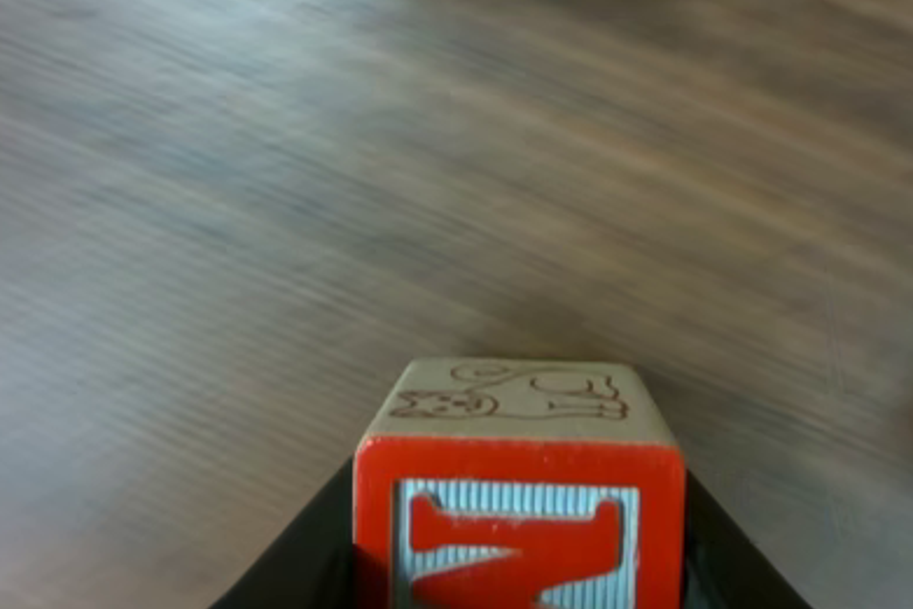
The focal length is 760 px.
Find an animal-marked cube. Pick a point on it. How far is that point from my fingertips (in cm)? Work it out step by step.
Where the fingertips would meet: at (516, 493), depth ≈ 9.5 cm
Animal-marked cube: at (517, 460), depth ≈ 7.2 cm
Ahead = object depth - fingertip depth = 7.2 - 9.5 = -2.3 cm
Right of the fingertips ≈ 0.0 cm
Down from the fingertips ≈ -1.1 cm
Total distance = √(ahead² + right² + down²) = √((-2.3)² + 0.0² + (-1.1)²) = 2.5 cm
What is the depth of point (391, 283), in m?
0.104
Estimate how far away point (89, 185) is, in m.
0.108
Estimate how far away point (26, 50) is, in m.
0.106
